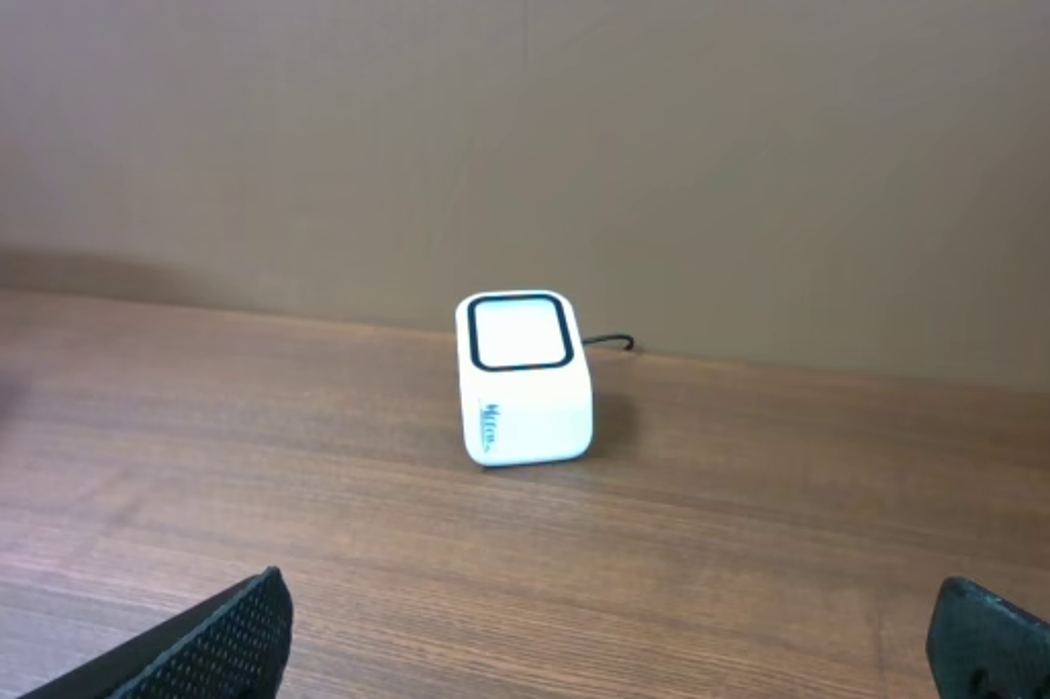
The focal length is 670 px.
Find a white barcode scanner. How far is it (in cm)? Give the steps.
Pixel: (523, 370)
Edge pixels: (461, 381), (587, 372)
Span in the image = √((587 - 461)² + (381 - 372)²) = 126 px
Real span ≈ 8.8 cm
Distance = focal length · real span / span in the image = 670 · 8.8 / 126 = 46.8 cm
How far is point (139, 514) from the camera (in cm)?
41.2
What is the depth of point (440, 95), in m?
0.59
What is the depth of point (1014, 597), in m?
0.36
